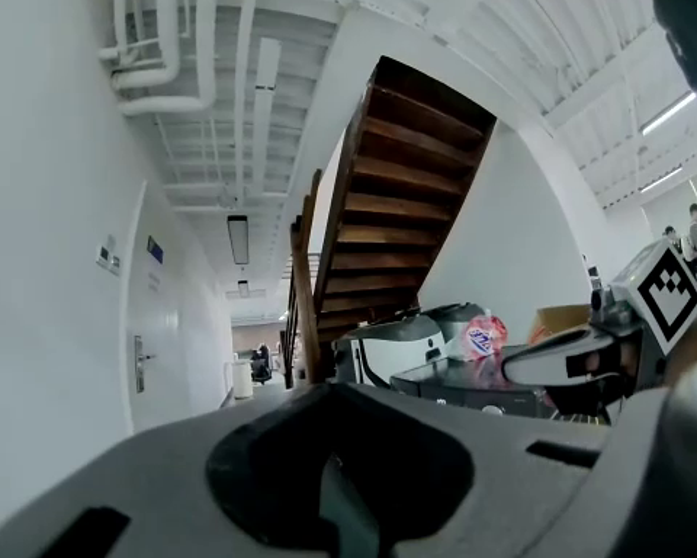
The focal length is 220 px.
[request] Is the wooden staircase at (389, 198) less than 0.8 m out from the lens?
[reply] Nope.
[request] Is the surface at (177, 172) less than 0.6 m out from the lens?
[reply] Nope.
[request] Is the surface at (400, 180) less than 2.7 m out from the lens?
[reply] Yep.
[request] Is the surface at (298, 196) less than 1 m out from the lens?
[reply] Nope.
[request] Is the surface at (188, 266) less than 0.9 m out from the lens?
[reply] Nope.
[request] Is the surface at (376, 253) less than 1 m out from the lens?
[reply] Nope.
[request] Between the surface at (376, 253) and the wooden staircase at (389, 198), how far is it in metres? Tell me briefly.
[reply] Just about 0.57 m.
